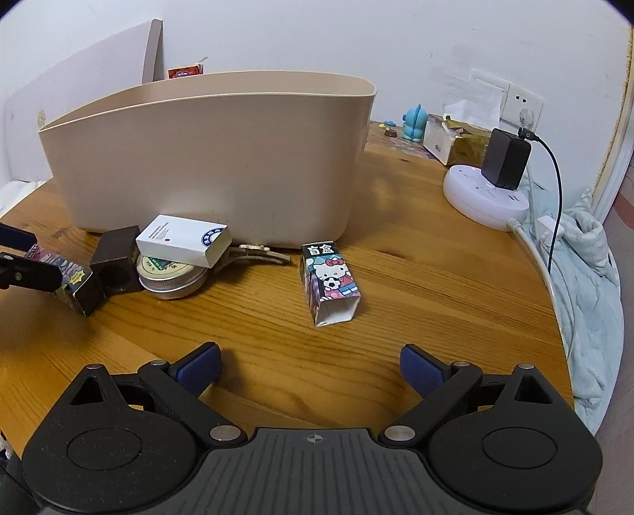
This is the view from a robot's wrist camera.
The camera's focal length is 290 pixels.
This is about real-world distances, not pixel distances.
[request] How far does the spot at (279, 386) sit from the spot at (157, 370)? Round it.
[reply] ~8 centimeters
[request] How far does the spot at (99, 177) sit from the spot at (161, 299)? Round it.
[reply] ~11 centimeters
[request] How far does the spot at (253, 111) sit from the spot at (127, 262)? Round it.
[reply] ~12 centimeters
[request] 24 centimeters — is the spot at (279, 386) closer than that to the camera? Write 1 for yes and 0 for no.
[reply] 1
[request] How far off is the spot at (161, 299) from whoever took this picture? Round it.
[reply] The camera is 18 centimeters from the spot at (161, 299).
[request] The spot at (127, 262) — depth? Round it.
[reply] Somewhere near 17 centimeters.
